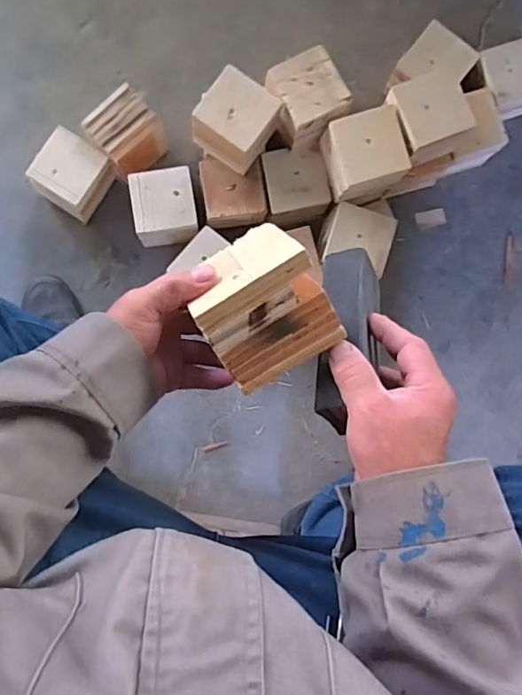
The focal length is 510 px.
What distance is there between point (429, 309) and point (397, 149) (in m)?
0.263

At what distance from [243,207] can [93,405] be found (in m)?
0.514

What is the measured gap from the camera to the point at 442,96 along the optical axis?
0.735 m

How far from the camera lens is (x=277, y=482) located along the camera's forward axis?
2.686 feet

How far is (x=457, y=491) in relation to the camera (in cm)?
34.9

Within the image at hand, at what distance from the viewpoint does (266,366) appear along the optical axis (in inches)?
15.26

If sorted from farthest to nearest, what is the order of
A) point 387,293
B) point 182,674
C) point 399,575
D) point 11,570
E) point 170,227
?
1. point 387,293
2. point 170,227
3. point 399,575
4. point 11,570
5. point 182,674

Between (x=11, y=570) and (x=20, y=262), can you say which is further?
(x=20, y=262)

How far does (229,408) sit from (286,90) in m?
0.468

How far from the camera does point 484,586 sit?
0.328 meters

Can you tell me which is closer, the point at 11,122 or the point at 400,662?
the point at 400,662

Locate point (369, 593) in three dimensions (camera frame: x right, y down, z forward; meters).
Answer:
(0.071, 0.164, 0.338)

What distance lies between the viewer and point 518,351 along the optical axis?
86.9 cm

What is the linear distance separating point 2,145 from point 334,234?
57.8 centimetres

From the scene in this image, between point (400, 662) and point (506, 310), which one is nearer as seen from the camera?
point (400, 662)

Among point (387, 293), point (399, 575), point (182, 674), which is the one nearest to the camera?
point (182, 674)

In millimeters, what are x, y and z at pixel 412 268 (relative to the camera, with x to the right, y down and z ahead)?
(245, -127, 864)

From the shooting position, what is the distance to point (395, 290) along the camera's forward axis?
2.803 ft

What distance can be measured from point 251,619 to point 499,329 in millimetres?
750

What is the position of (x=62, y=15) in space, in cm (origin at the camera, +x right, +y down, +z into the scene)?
(-34.3, -56.9, 88.2)

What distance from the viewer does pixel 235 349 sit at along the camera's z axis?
373mm

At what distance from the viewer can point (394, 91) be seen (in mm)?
741

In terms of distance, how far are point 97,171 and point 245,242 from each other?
1.530 feet
